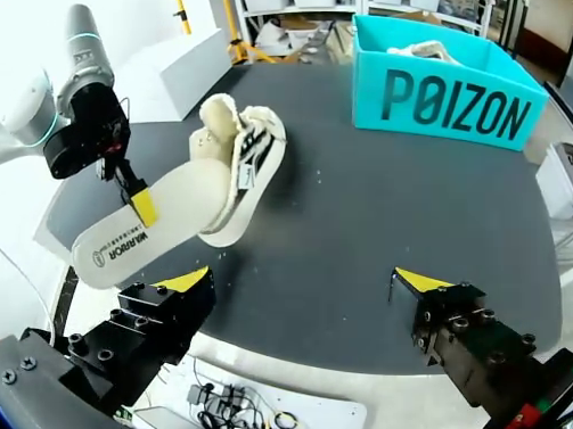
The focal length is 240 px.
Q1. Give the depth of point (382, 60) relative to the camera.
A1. 28.8 centimeters

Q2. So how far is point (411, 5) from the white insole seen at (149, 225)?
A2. 234.1 centimeters

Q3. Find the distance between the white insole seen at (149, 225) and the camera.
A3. 23.7 centimeters

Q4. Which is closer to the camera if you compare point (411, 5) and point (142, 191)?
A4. Point (142, 191)

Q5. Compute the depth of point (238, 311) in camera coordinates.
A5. 28.0 centimeters

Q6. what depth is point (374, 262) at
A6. 28.5 centimeters

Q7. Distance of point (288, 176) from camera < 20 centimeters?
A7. No

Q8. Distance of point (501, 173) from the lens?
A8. 30.9 centimeters

